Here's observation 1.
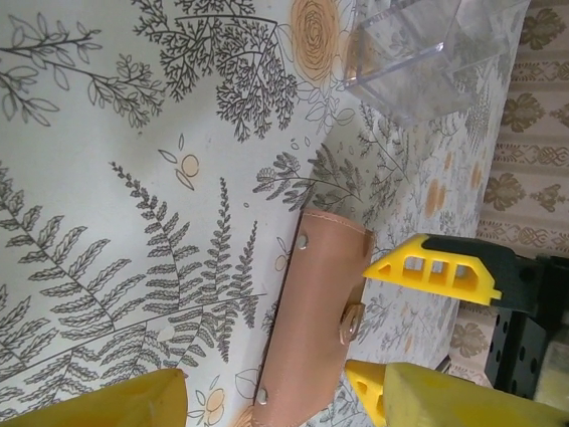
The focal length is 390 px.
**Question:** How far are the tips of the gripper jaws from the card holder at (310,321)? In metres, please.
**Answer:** 0.087

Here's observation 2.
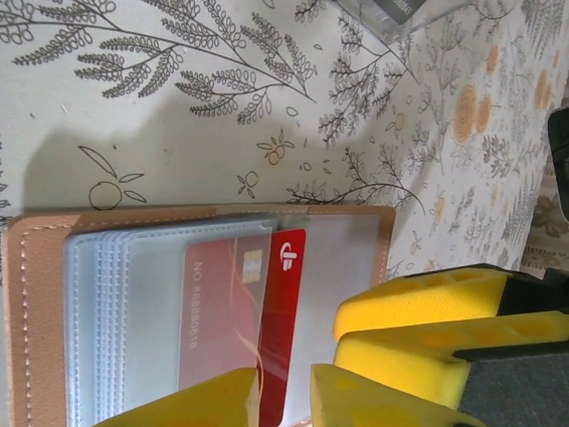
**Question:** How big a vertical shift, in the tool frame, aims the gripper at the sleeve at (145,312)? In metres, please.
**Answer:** up 0.008

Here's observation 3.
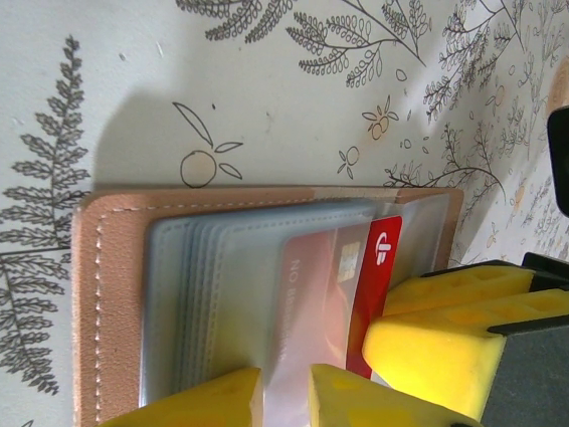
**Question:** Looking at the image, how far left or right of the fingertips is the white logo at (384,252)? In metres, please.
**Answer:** right 0.030

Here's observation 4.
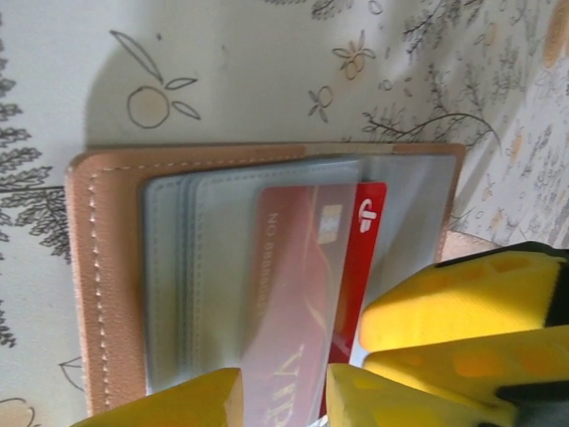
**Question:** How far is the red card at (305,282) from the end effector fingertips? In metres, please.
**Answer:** 0.028

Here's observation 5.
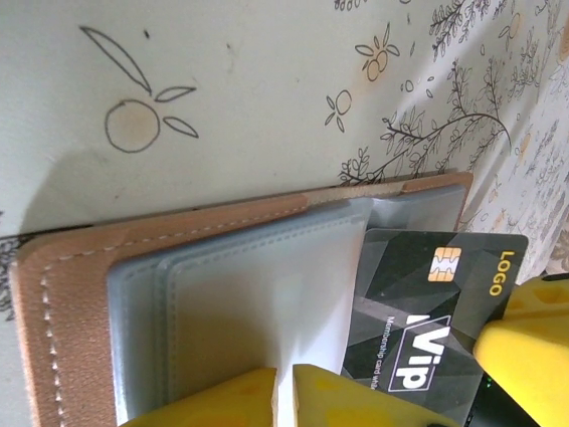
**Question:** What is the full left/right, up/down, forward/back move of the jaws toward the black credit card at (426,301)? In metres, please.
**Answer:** right 0.042, up 0.005, forward 0.028

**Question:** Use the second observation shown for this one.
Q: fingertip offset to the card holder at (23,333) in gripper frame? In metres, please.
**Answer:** left 0.062, up 0.012, forward 0.004

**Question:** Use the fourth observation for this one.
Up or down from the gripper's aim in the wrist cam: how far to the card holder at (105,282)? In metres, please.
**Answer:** up 0.032

